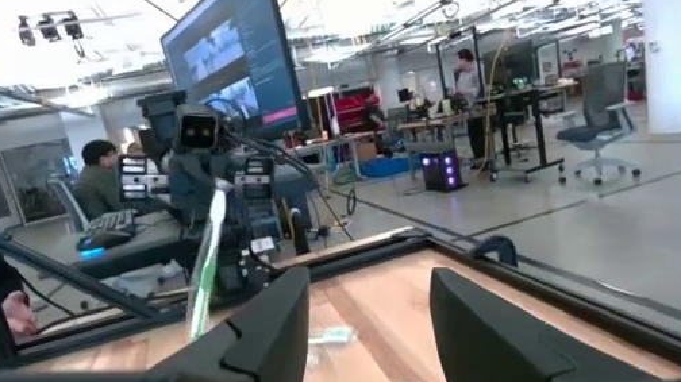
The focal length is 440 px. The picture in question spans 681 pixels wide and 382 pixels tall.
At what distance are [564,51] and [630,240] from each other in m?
3.880

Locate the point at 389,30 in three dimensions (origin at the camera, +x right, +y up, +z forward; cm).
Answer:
(62.2, 204.1, 568.3)

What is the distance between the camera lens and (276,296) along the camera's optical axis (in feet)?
0.279

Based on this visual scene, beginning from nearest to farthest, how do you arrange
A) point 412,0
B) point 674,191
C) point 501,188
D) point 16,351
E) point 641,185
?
1. point 16,351
2. point 674,191
3. point 641,185
4. point 501,188
5. point 412,0

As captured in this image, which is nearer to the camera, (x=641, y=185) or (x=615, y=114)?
(x=641, y=185)

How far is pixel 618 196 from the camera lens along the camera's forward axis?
3.802m

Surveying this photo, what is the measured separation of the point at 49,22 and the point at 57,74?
0.570 meters

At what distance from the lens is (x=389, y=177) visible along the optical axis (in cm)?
636.2

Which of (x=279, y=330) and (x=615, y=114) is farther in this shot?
(x=615, y=114)

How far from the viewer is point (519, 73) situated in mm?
4929

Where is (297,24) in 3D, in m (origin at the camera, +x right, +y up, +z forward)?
(-0.528, 2.036, 5.453)

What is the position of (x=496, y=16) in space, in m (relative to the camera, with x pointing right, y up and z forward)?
(2.007, 2.243, 5.786)

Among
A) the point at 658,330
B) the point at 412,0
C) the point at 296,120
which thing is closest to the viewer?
the point at 658,330

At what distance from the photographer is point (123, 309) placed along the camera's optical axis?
26.71 inches

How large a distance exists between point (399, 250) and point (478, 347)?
0.746 m

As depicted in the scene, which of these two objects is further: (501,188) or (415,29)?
(415,29)

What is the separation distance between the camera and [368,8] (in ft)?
18.342

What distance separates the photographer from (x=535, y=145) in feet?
18.469

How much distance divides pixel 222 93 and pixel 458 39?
16.687ft

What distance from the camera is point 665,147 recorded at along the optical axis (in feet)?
17.025

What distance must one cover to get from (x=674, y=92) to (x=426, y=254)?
5.973 meters

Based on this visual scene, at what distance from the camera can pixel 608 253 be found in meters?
2.725

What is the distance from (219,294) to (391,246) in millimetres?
323
